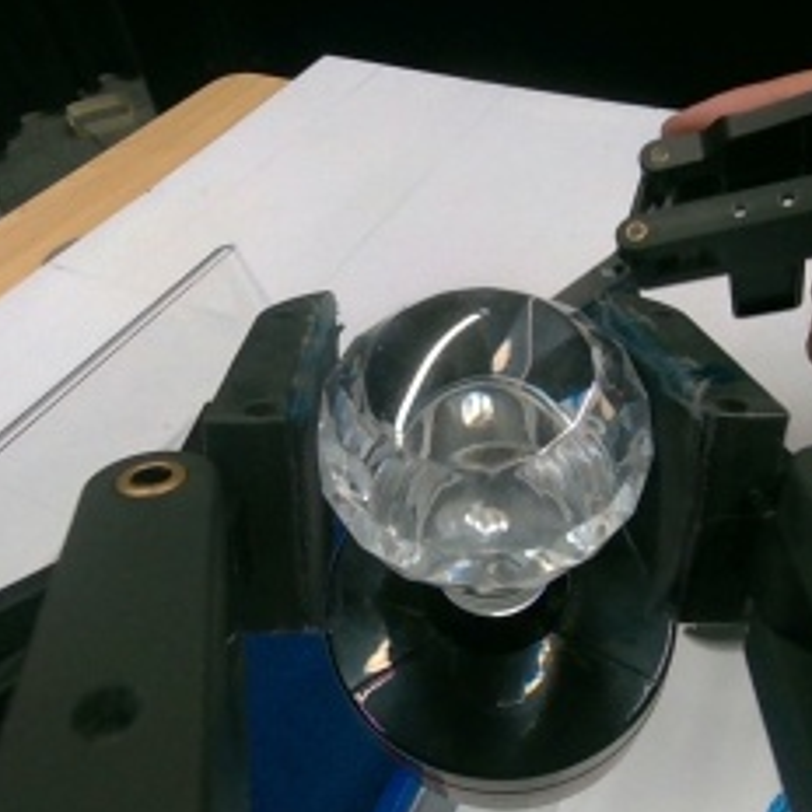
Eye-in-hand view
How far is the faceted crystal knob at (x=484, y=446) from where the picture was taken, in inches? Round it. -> 4
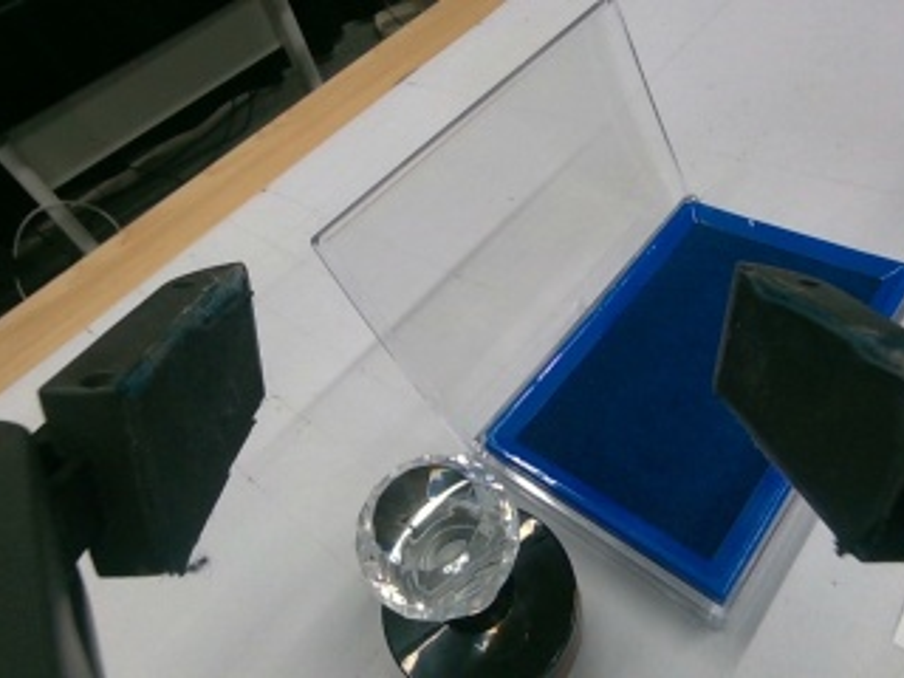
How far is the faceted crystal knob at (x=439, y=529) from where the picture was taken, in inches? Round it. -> 5
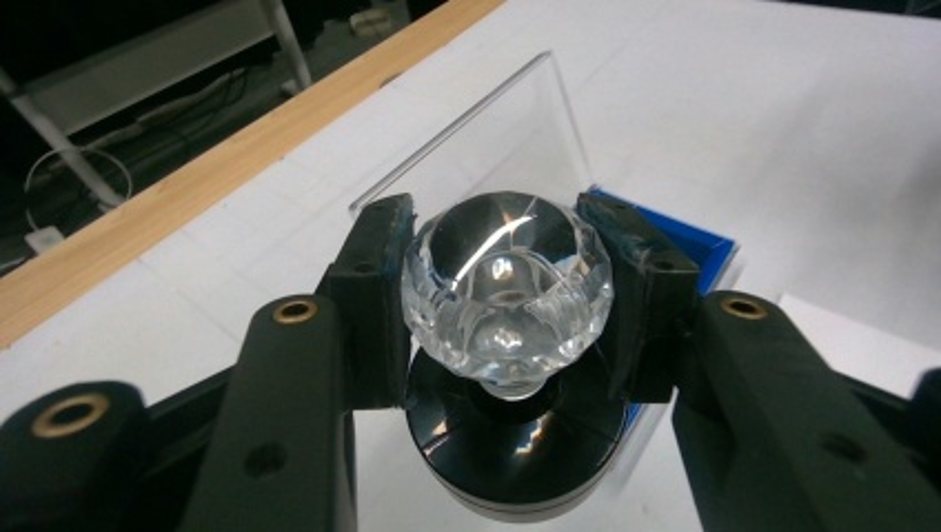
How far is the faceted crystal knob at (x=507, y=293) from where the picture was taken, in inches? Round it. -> 4
